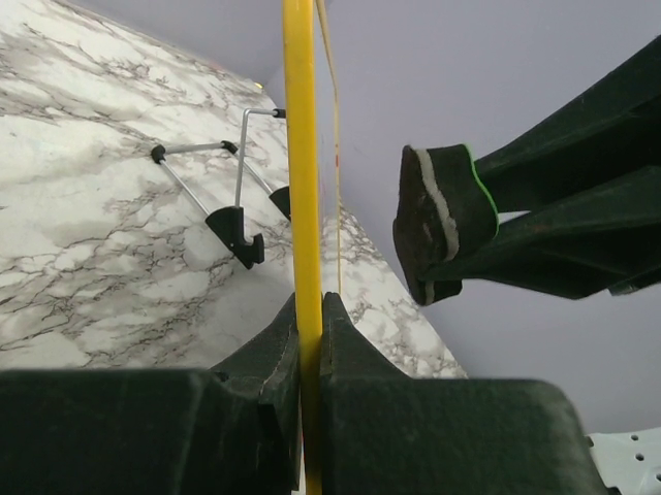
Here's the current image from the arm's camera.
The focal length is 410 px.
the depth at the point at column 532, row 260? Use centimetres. 15.5
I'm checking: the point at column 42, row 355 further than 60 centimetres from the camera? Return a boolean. false
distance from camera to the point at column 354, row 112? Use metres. 0.779
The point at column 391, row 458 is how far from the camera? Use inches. 1.2
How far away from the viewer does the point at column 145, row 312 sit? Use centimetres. 31.1
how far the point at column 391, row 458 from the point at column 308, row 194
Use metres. 0.068
